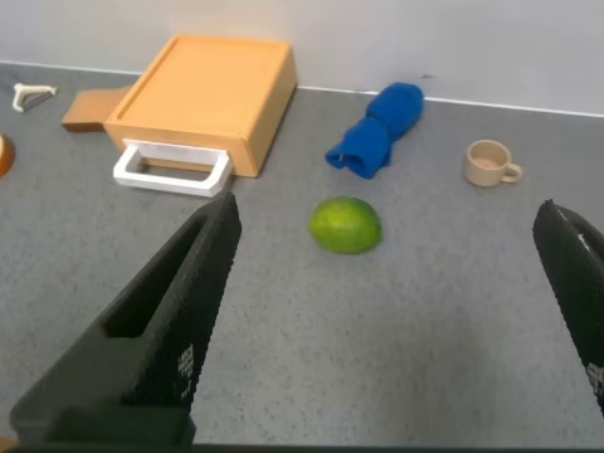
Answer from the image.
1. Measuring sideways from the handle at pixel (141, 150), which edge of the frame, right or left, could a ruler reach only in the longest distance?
right
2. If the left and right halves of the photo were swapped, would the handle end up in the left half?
no
